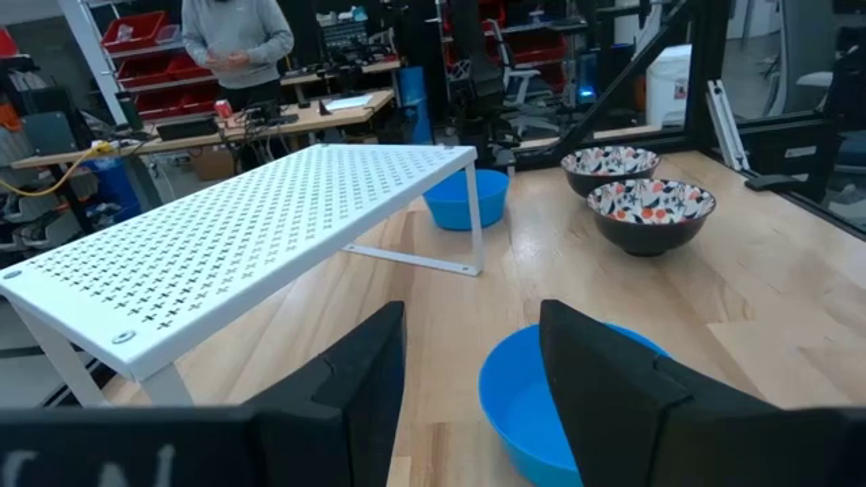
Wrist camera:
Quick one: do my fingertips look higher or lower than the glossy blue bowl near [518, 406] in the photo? In the photo, the fingertips appear higher than the glossy blue bowl near [518, 406].
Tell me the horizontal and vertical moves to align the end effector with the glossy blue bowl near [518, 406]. Adjust 4.5 cm to the right and 14.6 cm down.
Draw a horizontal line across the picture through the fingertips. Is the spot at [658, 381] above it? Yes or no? No.
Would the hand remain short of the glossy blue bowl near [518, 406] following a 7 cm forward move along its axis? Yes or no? yes
